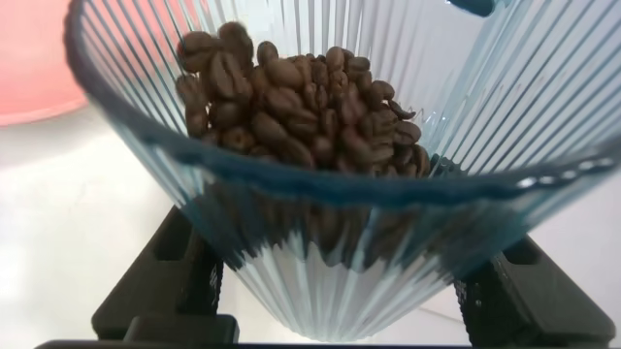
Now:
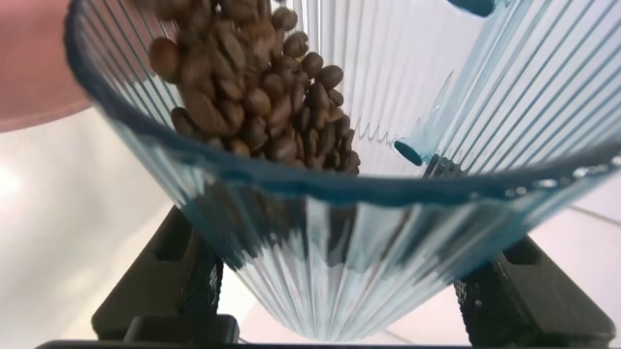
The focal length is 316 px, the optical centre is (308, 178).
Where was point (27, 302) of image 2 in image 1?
hidden
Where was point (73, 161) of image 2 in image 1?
[146, 184]
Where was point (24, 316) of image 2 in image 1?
hidden
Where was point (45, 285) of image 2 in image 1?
hidden
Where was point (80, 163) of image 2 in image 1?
[153, 186]
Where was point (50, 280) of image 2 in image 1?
hidden
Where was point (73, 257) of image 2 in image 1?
hidden
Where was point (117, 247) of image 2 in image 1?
hidden
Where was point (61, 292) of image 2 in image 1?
hidden
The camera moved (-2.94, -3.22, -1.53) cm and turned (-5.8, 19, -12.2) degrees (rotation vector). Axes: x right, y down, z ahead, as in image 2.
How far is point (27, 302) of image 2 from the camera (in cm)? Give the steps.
In image 1: hidden, so can't triangulate
Depth by eye ≈ 17.3 cm
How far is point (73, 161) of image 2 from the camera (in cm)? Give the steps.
In image 1: (146, 184)
Lens distortion: small
Corrected for the turn = (146, 184) rotated by (5.8, -19, 12.2) degrees = (-16, 91)
Parallax in x = -16 - 73 = -89 px
Pixels from centre = -16 - 308 = -324 px
Depth = (focal length · move right - pixels from centre · move ahead) / parallax = (316 · (-2.94) - (-324) · (-1.53)) / (-89) = (-929.04 - 495.72) / (-89) = -1424.76 / (-89) = 16.0 cm
